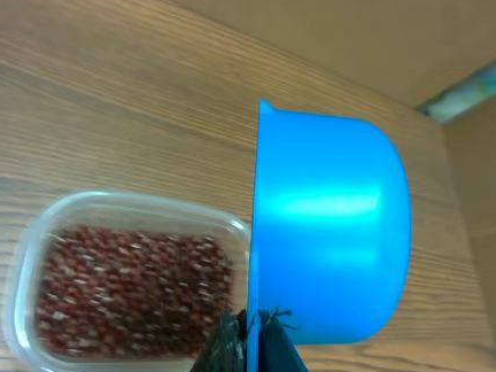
Q: How wide does the blue scoop measure, in mm?
A: 43 millimetres or so.
Q: How long is the blue scoop, measured along its longest visible side, in mm?
A: Probably 68 millimetres.
Q: Camera distance of the blue scoop, in mm?
A: Roughly 95 millimetres from the viewpoint.
Q: Please report the distance between the lens and the bowl @ (116,210). I need it in mm.
A: 248 millimetres.
